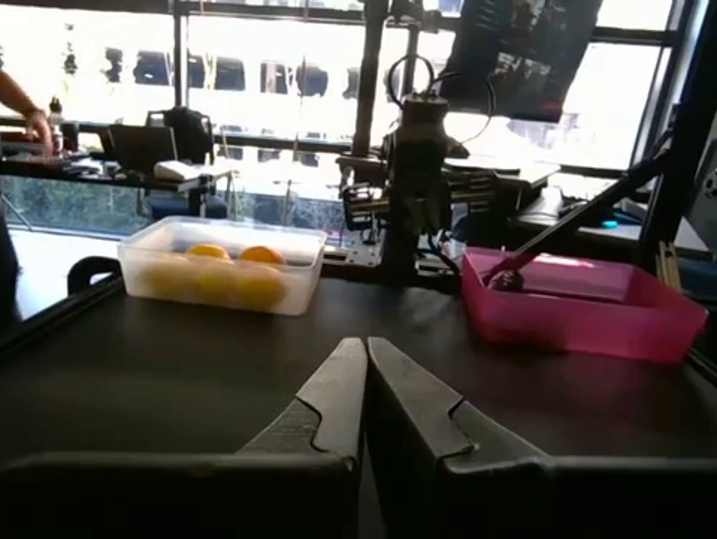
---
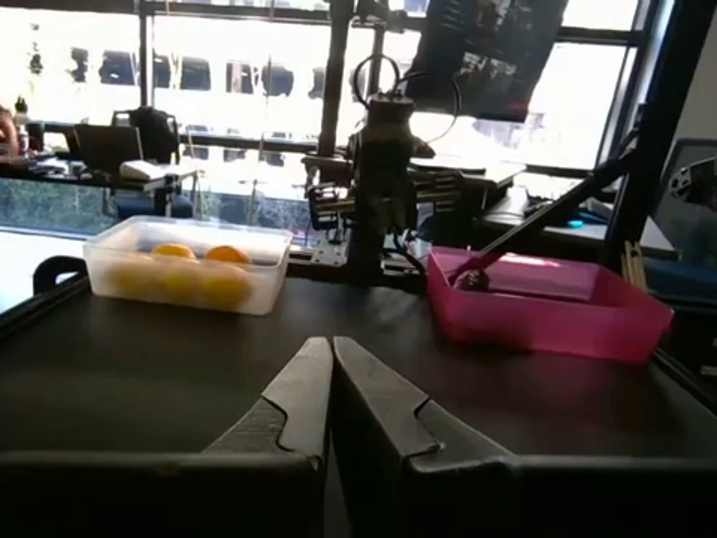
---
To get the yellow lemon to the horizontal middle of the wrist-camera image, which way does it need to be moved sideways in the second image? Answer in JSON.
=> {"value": "right"}
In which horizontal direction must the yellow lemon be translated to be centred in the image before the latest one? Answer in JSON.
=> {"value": "right"}
